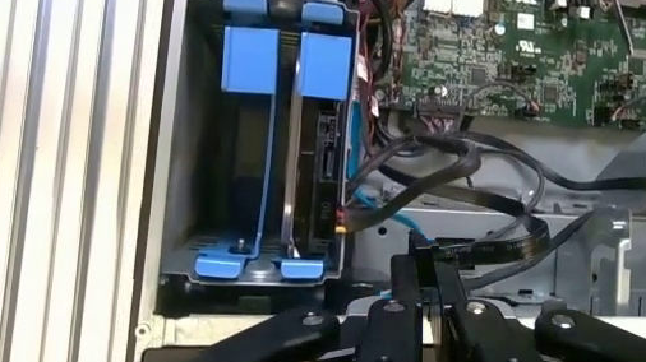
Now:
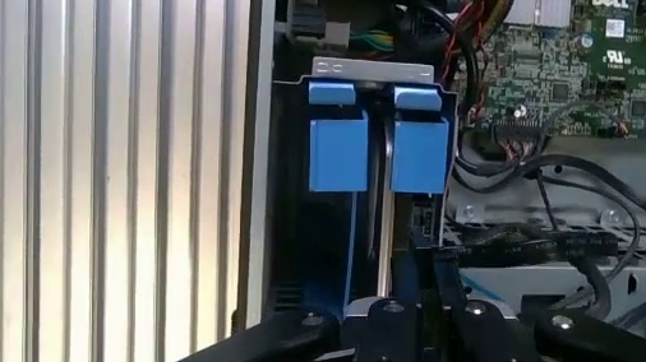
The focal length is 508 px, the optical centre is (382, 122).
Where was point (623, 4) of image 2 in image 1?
[532, 1]
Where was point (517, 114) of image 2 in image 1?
[439, 93]
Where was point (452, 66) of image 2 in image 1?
[372, 34]
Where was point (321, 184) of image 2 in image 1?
[232, 83]
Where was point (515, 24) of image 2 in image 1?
[434, 12]
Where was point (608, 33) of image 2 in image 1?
[519, 25]
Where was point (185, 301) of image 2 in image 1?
[109, 272]
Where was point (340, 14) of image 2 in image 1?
out of view
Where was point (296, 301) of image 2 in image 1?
[215, 237]
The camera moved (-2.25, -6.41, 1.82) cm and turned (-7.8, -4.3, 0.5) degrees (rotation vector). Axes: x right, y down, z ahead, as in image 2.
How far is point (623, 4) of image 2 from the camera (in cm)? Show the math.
Same point in image 1: (532, 1)
Lens distortion: small
Corrected for the turn = (532, 1) rotated by (7.8, 4.3, -0.5) degrees = (581, -81)
Disparity in y = -81 − 4 = -85 px
Pixels from centre = -81 − 122 = -203 px
Depth = (focal length × move down − pixels from centre × move ahead) ÷ disparity = (508 × (-6.41) − (-203) × 1.82) ÷ (-85) = (-3256.28 − (-369.46)) ÷ (-85) = -2886.82 ÷ (-85) = 34.0 cm
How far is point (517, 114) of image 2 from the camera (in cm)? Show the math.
Same point in image 1: (439, 93)
Lens distortion: small
Corrected for the turn = (439, 93) rotated by (7.8, 4.3, -0.5) degrees = (479, 21)
Disparity in y = 21 − 114 = -93 px
Pixels from centre = 21 − 122 = -101 px
Depth = (focal length × move down − pixels from centre × move ahead) ÷ disparity = (508 × (-6.41) − (-101) × 1.82) ÷ (-93) = (-3256.28 − (-183.82)) ÷ (-93) = -3072.46 ÷ (-93) = 33.0 cm
